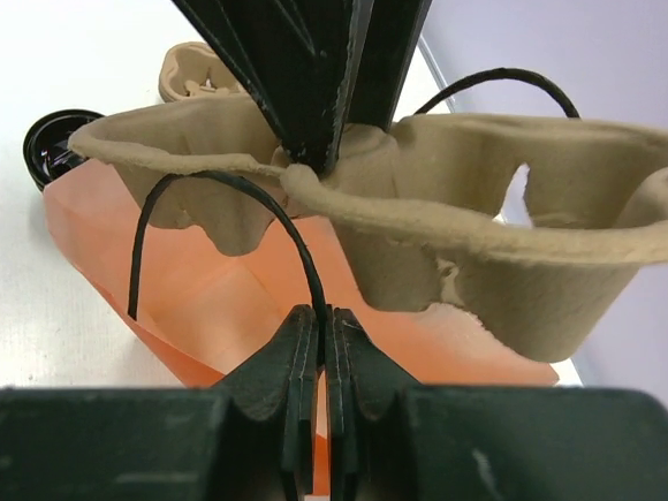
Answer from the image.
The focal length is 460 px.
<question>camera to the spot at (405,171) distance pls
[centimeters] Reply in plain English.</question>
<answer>The spot at (405,171) lies at roughly 16 centimeters from the camera.</answer>
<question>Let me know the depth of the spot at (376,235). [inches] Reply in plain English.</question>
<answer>From the lens, the spot at (376,235) is about 4 inches away.</answer>
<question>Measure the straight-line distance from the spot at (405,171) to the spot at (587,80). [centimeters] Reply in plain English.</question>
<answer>A string stretched from the spot at (405,171) to the spot at (587,80) would measure 51 centimeters.</answer>
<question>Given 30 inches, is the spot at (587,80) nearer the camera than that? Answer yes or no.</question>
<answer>Yes.</answer>
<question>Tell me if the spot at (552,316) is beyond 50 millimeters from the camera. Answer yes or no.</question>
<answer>Yes.</answer>
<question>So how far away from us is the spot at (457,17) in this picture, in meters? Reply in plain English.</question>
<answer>The spot at (457,17) sits 0.75 meters from the camera.</answer>
